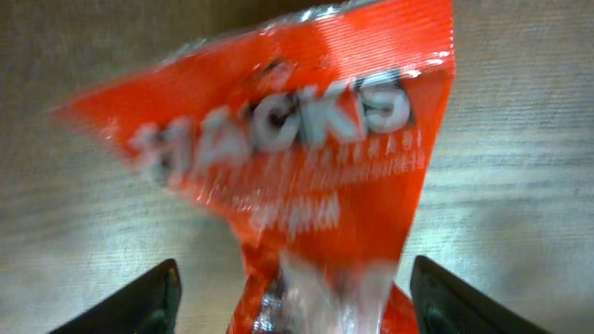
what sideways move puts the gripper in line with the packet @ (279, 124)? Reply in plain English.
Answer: Looks like 5 mm to the left.
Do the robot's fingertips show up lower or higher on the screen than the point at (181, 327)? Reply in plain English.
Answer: The robot's fingertips are higher in the picture.
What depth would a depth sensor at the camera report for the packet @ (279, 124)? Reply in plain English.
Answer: The depth is 102 mm.
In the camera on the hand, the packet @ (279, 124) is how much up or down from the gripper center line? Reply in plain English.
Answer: I'd say 40 mm up.
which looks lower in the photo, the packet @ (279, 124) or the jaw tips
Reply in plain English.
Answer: In the photo, the jaw tips appear lower than the packet @ (279, 124).
